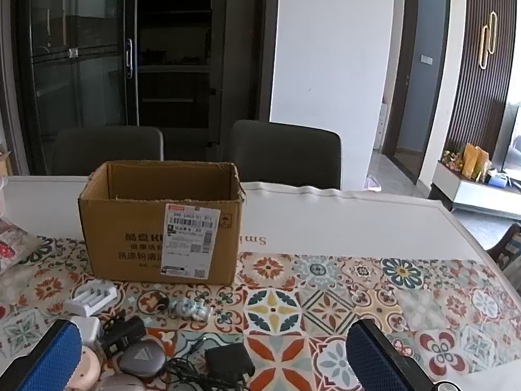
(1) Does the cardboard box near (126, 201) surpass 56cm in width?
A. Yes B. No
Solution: B. No
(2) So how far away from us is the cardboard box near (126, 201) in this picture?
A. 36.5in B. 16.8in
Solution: B. 16.8in
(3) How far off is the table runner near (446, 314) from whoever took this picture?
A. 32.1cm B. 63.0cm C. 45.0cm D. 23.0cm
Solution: C. 45.0cm
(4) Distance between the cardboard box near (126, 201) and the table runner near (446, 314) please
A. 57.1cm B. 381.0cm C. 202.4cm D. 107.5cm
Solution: A. 57.1cm
